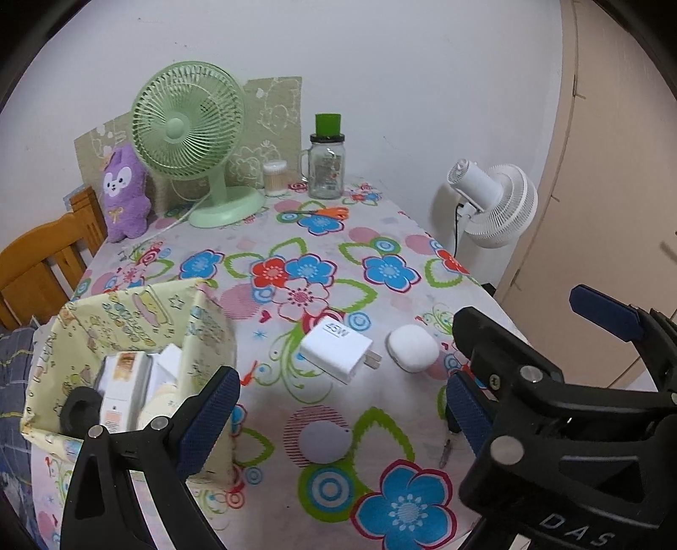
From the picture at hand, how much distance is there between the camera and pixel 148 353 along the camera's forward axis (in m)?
0.222

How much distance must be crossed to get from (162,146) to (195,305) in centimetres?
32.1

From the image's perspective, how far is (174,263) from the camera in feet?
1.199

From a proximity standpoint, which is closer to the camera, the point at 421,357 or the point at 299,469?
the point at 299,469

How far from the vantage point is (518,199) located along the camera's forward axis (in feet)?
1.793

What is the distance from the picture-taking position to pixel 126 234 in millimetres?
420

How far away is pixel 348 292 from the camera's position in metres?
0.325

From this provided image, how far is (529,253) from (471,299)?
1033 millimetres

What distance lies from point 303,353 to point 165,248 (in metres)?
0.355

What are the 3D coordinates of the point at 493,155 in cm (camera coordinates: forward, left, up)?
(72.9, -55.9, 51.3)

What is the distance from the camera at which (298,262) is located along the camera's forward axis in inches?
14.54

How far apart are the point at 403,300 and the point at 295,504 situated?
255 millimetres

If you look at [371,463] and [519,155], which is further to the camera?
[519,155]

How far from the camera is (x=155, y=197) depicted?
0.492m

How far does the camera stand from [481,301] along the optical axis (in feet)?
1.052

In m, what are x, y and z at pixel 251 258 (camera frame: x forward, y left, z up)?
(0.375, 0.136, 0.056)

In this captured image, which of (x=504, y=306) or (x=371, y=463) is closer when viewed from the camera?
(x=371, y=463)
